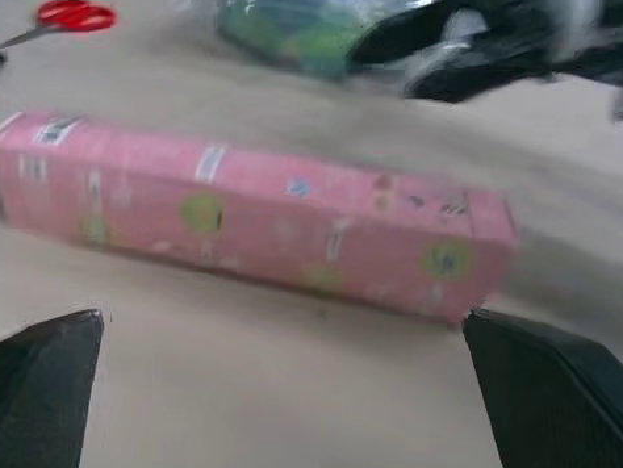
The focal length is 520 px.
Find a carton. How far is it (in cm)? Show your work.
Position in the image: (250, 224)
Opposite edges: (231, 273), (256, 151)
Span in the image = √((256 − 231)² + (273 − 151)²) = 125 px
Real span ≈ 6.5 cm
Distance from the camera = focal length × real span ÷ span in the image = 520 × 6.5 ÷ 125 = 27.0 cm
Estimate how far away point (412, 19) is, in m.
0.299
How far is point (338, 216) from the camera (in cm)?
24.0
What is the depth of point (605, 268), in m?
0.326
